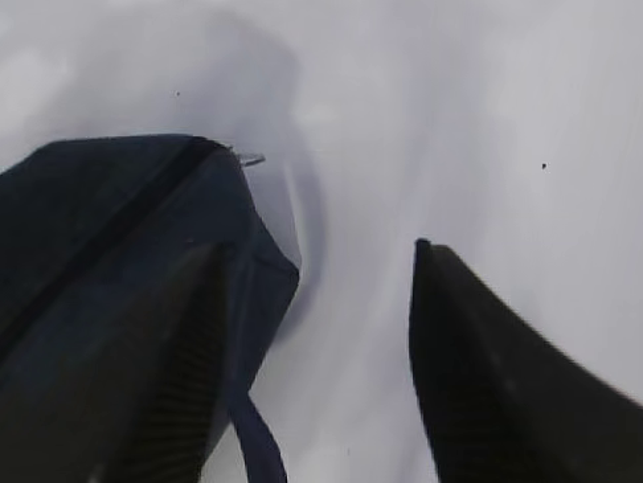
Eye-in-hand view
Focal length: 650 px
Starting from the current fingertip position, how should the arm move in the gripper frame to reach the bag near (163, 287)?
Options: right: 0.024 m, then up: 0.013 m, then back: 0.017 m | left: 0.024 m, then up: 0.013 m, then back: 0.017 m

left: 0.024 m, then up: 0.013 m, then back: 0.017 m

